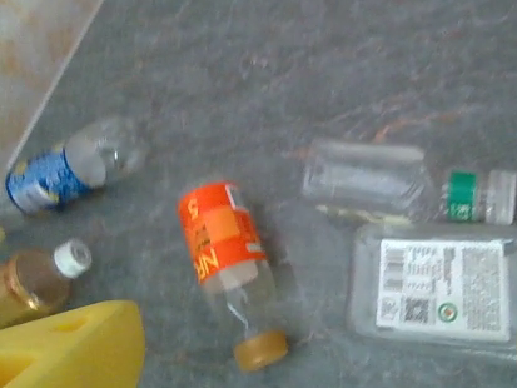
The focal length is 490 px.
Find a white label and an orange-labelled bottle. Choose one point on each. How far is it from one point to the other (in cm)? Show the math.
White label: at (441, 288), depth ≈ 33.1 cm
Orange-labelled bottle: at (229, 258), depth ≈ 38.8 cm
Offset across the image ≈ 15.5 cm
Depth offset = 38.8 - 33.1 = 5.7 cm
Straight-line distance = √(offset across the image² + depth offset²) = √(15.5² + 5.7²) = 16.5 cm
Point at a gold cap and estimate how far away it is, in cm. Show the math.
Pixel: (266, 348)
Edge pixels: (236, 361), (286, 340)
Size in pixels = √((286 - 236)² + (361 - 340)²) = 54 px
True size ≈ 4.0 cm
Depth = focal length × true size / size in pixels = 490 × 4.0 / 54 = 36.3 cm
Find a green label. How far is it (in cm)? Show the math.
Pixel: (460, 189)
Edge pixels: (458, 221), (462, 173)
Size in pixels = √((462 - 458)² + (221 - 173)²) = 48 px
True size ≈ 3.5 cm
Depth = focal length × true size / size in pixels = 490 × 3.5 / 48 = 35.7 cm
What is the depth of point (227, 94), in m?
0.532
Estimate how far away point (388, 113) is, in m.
0.459
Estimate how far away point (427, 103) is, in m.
0.450
